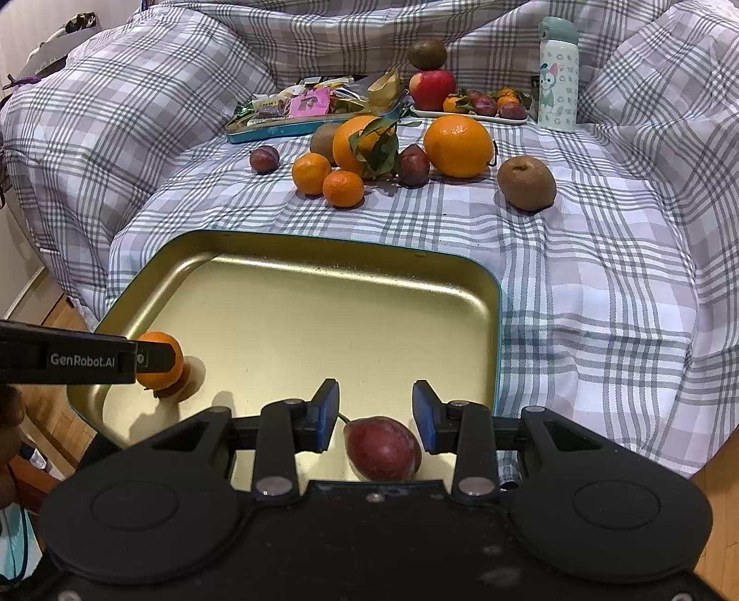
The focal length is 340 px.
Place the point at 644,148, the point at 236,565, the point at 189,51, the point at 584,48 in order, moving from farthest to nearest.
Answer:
the point at 189,51 → the point at 584,48 → the point at 644,148 → the point at 236,565

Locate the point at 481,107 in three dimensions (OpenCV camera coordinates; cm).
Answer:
(15.4, -29.5, 44.2)

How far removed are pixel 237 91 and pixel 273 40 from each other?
133 millimetres

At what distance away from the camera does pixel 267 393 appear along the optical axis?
219 millimetres

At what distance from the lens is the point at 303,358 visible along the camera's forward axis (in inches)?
9.26

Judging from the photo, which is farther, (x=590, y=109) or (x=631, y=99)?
(x=590, y=109)

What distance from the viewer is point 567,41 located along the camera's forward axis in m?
0.342

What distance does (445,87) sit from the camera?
0.457 m

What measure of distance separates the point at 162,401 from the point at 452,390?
0.693ft

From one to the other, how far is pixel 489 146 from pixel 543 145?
0.151 meters

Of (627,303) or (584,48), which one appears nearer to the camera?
(627,303)

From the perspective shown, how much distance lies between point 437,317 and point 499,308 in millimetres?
51

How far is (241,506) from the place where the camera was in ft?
0.156

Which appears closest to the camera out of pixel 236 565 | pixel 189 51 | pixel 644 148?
pixel 236 565

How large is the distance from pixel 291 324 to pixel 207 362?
73 millimetres

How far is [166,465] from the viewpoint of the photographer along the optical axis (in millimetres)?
54

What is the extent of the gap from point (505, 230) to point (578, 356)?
11.5 centimetres

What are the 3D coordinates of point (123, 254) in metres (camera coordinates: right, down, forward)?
(-0.327, -0.064, 0.351)

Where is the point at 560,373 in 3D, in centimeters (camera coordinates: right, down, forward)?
(12.6, 4.8, 21.1)

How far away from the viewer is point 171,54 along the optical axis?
0.423 m

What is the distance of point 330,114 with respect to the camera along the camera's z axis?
461 millimetres

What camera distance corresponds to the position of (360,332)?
24.6 centimetres
